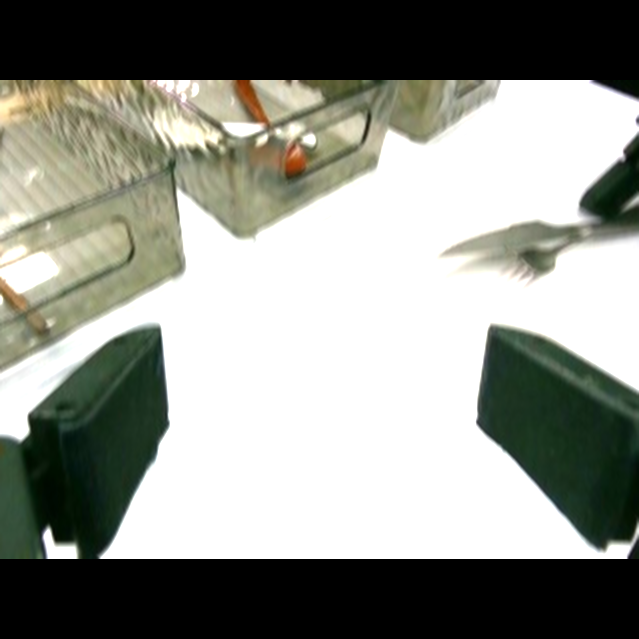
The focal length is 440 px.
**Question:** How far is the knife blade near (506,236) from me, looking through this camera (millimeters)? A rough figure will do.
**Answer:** 326 millimetres.

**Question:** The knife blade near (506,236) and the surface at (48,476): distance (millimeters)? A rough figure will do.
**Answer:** 329 millimetres.

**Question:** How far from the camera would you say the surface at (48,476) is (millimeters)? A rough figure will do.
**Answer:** 61 millimetres.

